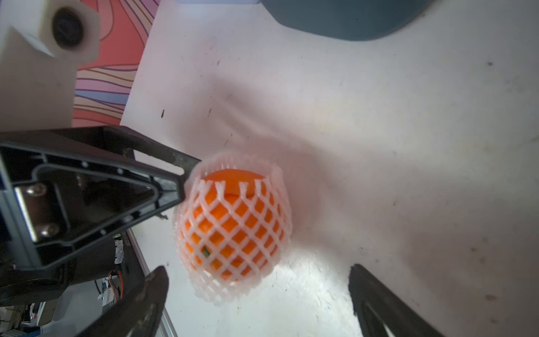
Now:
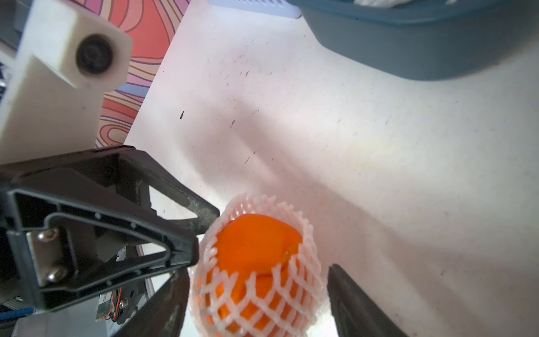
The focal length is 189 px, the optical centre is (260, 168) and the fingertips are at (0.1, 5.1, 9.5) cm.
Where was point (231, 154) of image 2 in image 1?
[213, 138]
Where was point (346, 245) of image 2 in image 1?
[316, 199]
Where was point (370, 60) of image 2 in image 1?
[321, 29]
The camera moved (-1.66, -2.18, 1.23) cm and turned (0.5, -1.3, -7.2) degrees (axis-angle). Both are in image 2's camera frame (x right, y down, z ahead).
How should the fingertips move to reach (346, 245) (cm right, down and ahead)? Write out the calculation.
Match in image 1: (316, 199)
Lens distortion: small
Without the rotation = (316, 199) rotated by (-0.5, 1.3, 7.2) degrees = (316, 208)
Disparity in y = 208 - 245 = -37 px
Pixels from centre = 208 - 168 = 40 px
Depth = (focal length * move down - pixels from centre * move ahead) / disparity = (189 * (-2.18) - 40 * 1.23) / (-37) = (-412.02 - 49.2) / (-37) = -461.22 / (-37) = 12.5 cm
Right of the camera: about 5.7 cm
Down from the camera: about 4.8 cm
From the fingertips = (right, down, depth) - fingertips = (5.7, 4.8, 12.5) - (0.1, 5.1, 9.5) = (5.6, -0.3, 3.0) cm
Would closing now pinch that exact spot? no
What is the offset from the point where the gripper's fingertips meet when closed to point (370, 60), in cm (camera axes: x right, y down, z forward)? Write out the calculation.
Match in image 1: (321, 29)
Lens distortion: small
Without the rotation = (321, 29) rotated by (-0.5, 1.3, 7.2) degrees = (342, 39)
Disparity in x = 342 - 370 = -28 px
Pixels from centre = 342 - 260 = 82 px
Depth = (focal length * move right - pixels from centre * move ahead) / disparity = (189 * (-1.66) - 82 * 1.23) / (-28) = (-313.74 - 100.86) / (-28) = -414.6 / (-28) = 14.8 cm
Right of the camera: about 8.7 cm
Down from the camera: about -7.9 cm
From the fingertips = (right, down, depth) - fingertips = (8.7, -7.9, 14.8) - (0.1, 5.1, 9.5) = (8.6, -13.0, 5.3) cm
Would closing now pinch that exact spot? no
